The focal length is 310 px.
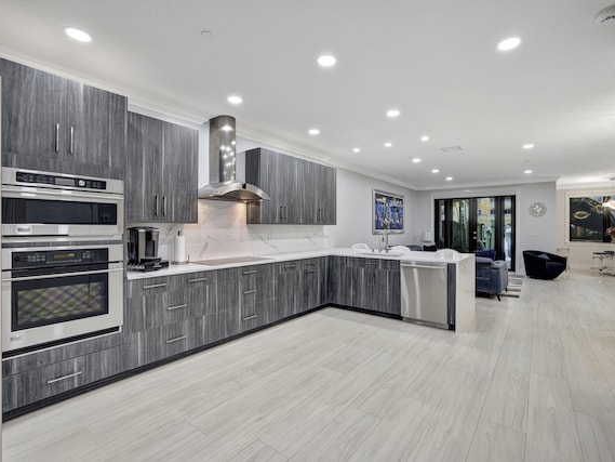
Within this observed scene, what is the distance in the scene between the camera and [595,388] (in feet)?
7.69

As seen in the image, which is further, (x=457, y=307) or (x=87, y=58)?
(x=457, y=307)

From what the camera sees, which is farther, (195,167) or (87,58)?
(195,167)

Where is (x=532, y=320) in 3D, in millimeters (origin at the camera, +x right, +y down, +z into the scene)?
(3076, 1226, 4144)

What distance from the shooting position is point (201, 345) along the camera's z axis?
3140mm

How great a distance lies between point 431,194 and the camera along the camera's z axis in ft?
33.0

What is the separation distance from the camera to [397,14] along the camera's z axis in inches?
77.3

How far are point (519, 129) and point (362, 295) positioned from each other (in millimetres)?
3126

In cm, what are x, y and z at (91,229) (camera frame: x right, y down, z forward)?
(-162, -1, 245)

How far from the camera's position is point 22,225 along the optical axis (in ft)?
7.07

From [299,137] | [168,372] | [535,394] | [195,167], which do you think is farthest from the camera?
[299,137]

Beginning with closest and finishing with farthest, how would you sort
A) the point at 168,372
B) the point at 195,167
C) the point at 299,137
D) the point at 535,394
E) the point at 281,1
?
the point at 281,1 < the point at 535,394 < the point at 168,372 < the point at 195,167 < the point at 299,137

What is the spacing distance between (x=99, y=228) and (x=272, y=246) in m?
2.59

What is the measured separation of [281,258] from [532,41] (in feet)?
10.7

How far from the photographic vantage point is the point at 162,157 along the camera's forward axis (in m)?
3.17

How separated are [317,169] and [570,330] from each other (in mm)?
4023

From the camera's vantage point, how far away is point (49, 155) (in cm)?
229

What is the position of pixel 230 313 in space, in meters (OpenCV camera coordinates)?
(-0.80, 0.87, 3.37)

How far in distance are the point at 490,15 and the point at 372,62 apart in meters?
0.87

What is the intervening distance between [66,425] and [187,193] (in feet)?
6.92

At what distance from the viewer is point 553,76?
2684mm

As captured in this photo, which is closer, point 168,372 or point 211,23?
point 211,23

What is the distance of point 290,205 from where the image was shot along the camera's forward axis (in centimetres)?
461
